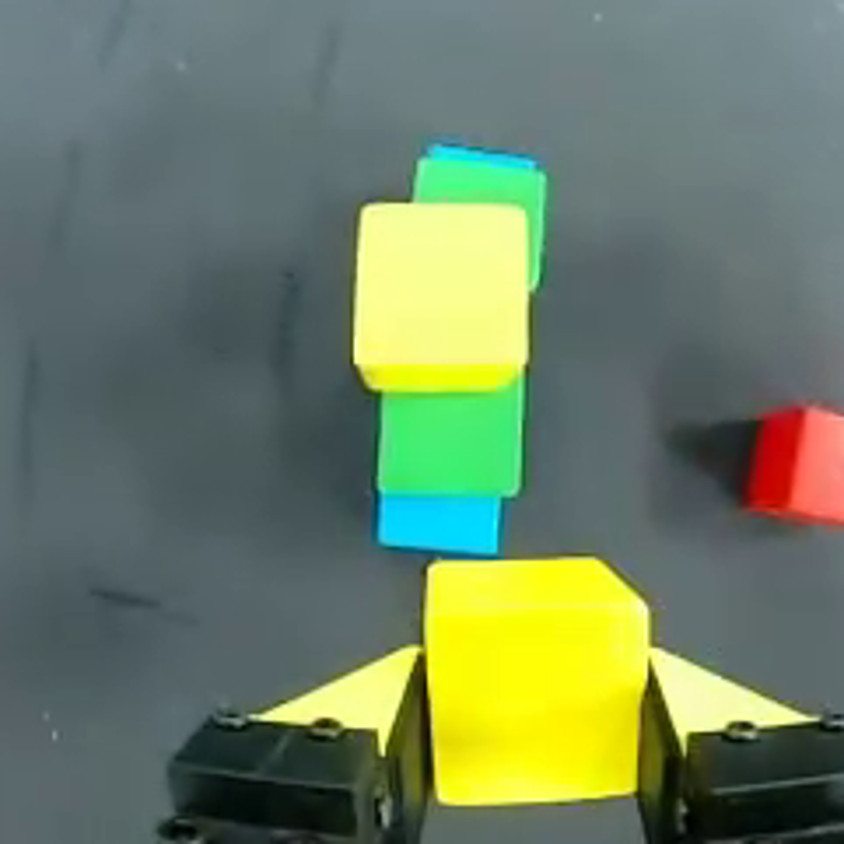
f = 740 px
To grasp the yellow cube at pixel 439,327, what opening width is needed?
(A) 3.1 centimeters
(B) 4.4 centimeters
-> A
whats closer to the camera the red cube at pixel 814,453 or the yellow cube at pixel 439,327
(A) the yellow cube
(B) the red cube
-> A
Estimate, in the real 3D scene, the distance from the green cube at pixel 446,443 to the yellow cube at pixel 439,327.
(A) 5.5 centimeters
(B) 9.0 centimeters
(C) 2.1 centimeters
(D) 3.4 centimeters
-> D
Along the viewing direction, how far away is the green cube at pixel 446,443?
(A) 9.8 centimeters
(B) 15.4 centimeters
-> B
